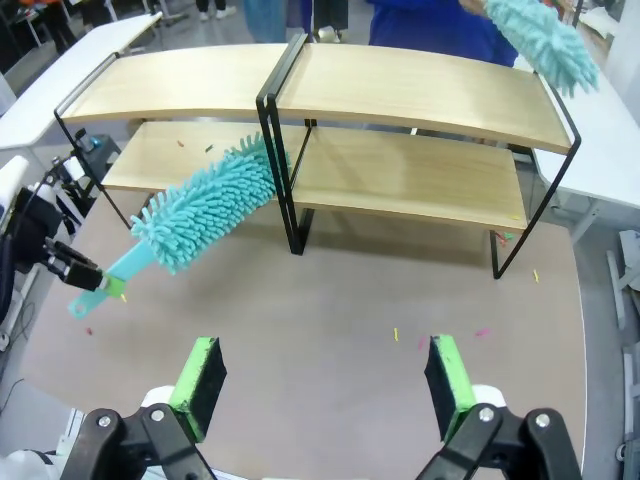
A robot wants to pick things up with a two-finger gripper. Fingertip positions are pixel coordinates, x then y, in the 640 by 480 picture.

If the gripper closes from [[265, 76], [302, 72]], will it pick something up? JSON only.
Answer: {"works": true}

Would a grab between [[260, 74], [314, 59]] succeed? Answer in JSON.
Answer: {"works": true}

